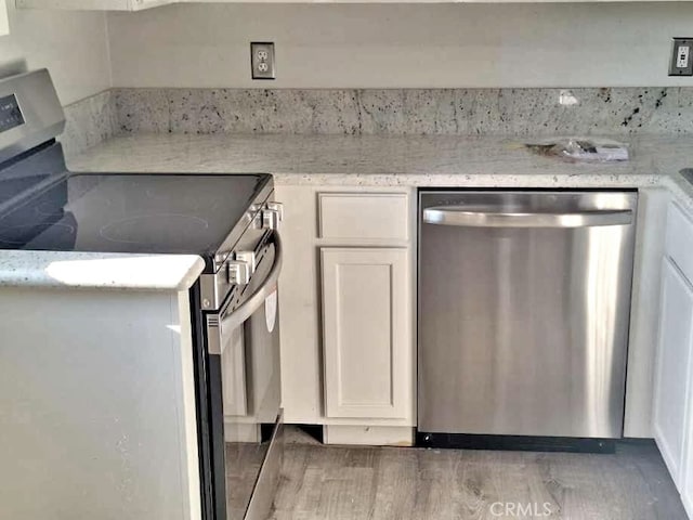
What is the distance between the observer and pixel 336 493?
2.44 metres

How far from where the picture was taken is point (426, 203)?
94.2 inches

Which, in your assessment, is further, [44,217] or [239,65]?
[239,65]

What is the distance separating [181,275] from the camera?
5.01ft

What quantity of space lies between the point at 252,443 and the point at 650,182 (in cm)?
119

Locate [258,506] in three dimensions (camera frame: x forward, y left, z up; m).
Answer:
(2.14, 0.21, -0.58)

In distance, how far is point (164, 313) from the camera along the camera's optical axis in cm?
158

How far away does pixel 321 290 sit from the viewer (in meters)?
2.48

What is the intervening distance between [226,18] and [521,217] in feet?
3.79

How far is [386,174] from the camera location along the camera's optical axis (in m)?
2.37

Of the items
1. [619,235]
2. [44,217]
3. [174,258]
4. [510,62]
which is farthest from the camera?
[510,62]

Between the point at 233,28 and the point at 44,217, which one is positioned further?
the point at 233,28

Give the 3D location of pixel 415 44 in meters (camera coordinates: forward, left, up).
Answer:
(2.81, -0.21, 0.66)

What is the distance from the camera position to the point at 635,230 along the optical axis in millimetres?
2371

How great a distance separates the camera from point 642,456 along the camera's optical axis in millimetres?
2596

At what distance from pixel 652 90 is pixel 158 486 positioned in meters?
1.93

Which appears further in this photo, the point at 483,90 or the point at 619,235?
the point at 483,90

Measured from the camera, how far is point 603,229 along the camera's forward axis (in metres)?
2.36

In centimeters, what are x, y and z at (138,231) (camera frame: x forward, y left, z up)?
(178, 41, 6)

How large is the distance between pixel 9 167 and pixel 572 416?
1.60 m

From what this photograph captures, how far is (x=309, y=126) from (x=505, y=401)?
1050mm

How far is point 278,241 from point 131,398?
2.14 ft

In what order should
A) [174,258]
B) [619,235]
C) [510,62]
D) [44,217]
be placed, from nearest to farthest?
[174,258], [44,217], [619,235], [510,62]
